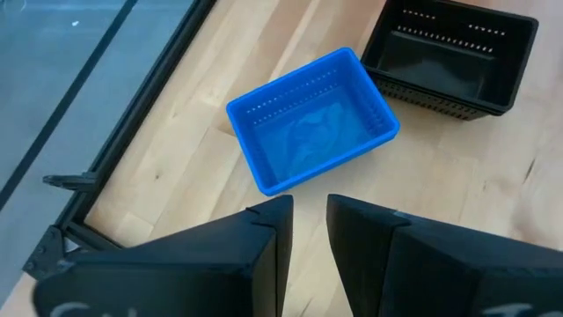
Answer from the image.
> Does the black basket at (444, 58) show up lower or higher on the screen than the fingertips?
Higher
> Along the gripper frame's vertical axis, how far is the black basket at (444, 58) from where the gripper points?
Up: 2.2 in
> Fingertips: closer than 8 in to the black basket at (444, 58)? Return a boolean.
False
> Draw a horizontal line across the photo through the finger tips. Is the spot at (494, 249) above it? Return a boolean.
False
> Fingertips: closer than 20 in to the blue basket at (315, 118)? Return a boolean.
True
